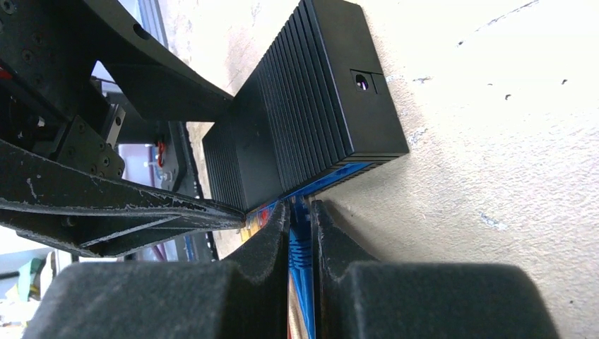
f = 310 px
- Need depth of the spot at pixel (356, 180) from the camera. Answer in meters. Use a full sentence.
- Seen from the camera, the spot at pixel (356, 180) lies at a depth of 0.136 metres.
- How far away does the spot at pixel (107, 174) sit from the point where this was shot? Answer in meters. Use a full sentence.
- The estimated depth of the spot at pixel (107, 174) from the camera is 0.175 metres.
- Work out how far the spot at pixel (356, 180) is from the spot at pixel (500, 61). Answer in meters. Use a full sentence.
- The straight-line distance between the spot at pixel (356, 180) and the spot at pixel (500, 61) is 0.069 metres.
